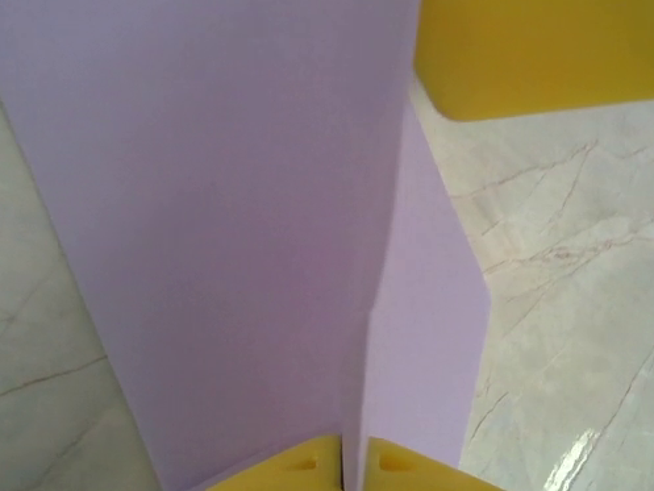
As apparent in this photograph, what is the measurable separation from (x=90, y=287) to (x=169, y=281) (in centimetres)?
1.5

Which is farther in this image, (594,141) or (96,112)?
(594,141)

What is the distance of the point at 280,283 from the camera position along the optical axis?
0.388 feet

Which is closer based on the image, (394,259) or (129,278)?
(129,278)

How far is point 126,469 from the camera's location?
0.321ft

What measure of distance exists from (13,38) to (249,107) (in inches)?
1.89

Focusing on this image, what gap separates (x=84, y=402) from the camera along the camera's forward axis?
9.7 cm

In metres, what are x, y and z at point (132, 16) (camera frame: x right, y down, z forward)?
(-0.043, -0.050, 0.116)

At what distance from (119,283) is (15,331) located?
20 mm

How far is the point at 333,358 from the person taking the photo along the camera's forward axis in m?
0.12

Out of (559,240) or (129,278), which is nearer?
(129,278)

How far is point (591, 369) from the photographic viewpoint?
0.16 m

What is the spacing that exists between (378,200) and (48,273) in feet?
0.25

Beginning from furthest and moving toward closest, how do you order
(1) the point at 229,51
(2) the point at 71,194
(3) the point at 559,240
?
(3) the point at 559,240 > (1) the point at 229,51 > (2) the point at 71,194

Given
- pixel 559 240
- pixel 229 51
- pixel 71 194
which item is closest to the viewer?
pixel 71 194

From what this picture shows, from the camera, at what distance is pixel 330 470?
75 millimetres

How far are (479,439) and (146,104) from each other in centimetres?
11.7

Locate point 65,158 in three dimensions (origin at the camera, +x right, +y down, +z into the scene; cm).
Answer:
(-5.2, -1.7, 10.5)

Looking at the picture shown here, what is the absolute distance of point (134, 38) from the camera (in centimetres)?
11.6

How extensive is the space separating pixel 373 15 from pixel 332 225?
0.214 ft

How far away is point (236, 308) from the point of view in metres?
0.11

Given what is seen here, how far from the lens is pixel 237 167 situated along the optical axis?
120 millimetres

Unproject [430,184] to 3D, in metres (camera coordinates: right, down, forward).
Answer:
(0.029, -0.017, 0.145)
